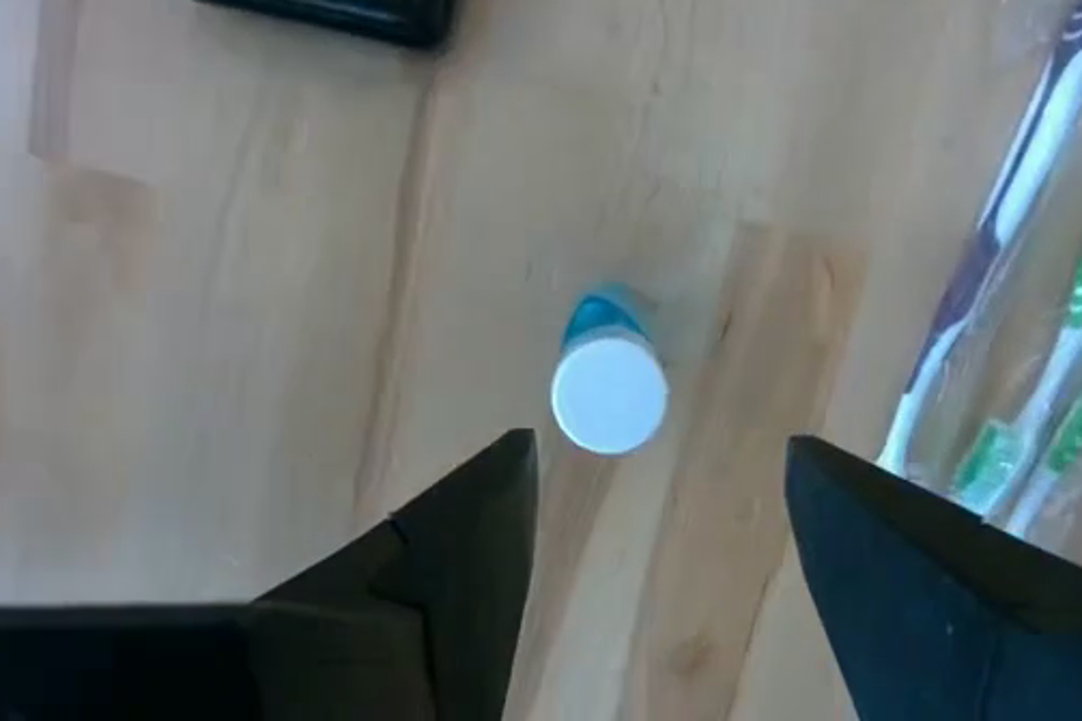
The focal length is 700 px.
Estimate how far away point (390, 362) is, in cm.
22.2
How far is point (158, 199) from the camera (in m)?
0.213
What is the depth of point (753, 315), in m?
0.220
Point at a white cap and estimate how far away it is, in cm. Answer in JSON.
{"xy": [609, 390], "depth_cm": 13.3}
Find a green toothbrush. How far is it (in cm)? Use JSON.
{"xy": [997, 463], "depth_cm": 22.7}
